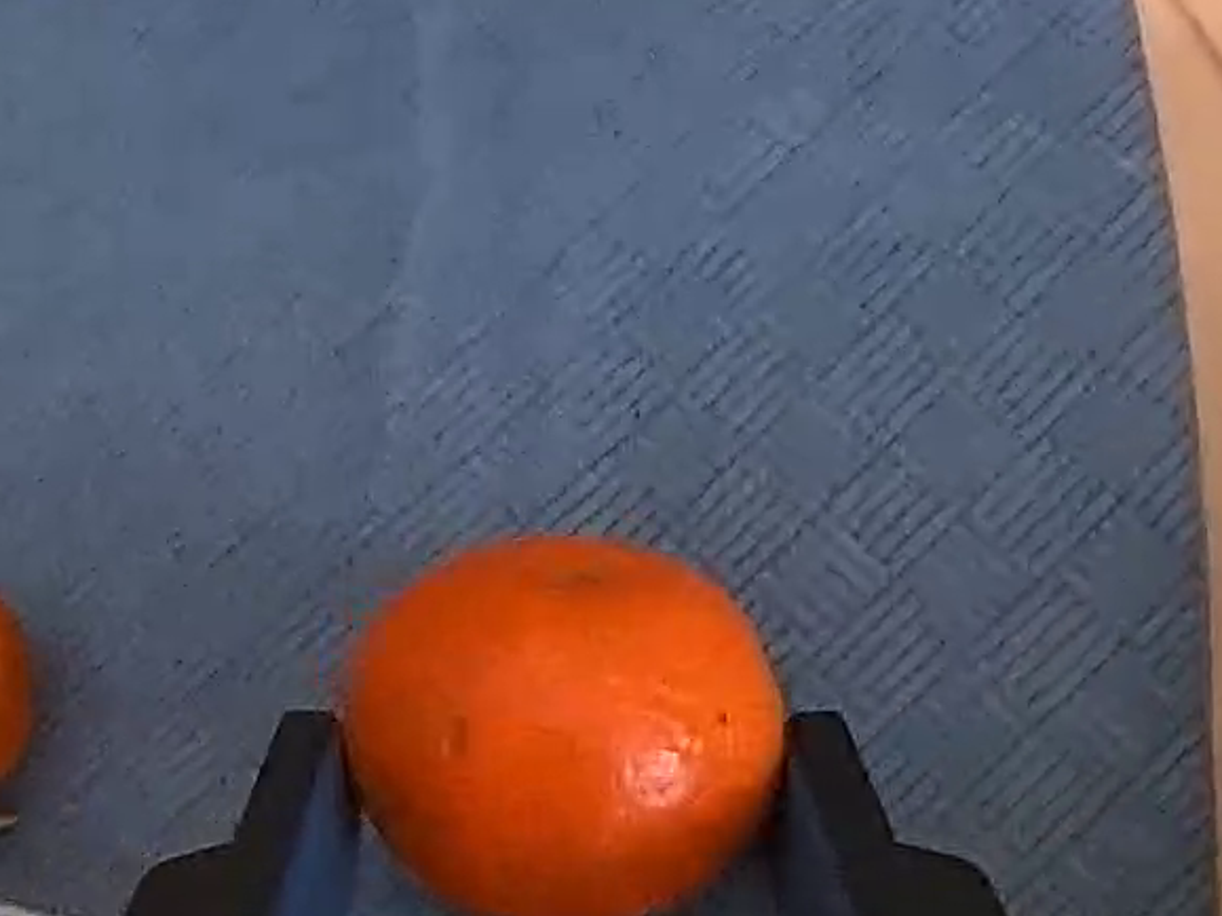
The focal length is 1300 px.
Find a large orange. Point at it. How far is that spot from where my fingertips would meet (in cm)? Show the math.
Where the fingertips would meet: pixel (561, 772), depth ≈ 12.9 cm
Large orange: pixel (560, 714), depth ≈ 10.3 cm
Forward = object depth − fingertip depth = 10.3 − 12.9 = -2.6 cm
Right of the fingertips ≈ 0.0 cm
Down from the fingertips ≈ -1.2 cm
Straight-line distance = √(forward² + right² + down²) = √((-2.6)² + 0.0² + (-1.2)²) = 2.9 cm
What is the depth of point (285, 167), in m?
0.173
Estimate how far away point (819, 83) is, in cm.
15.5
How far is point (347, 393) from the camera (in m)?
0.157
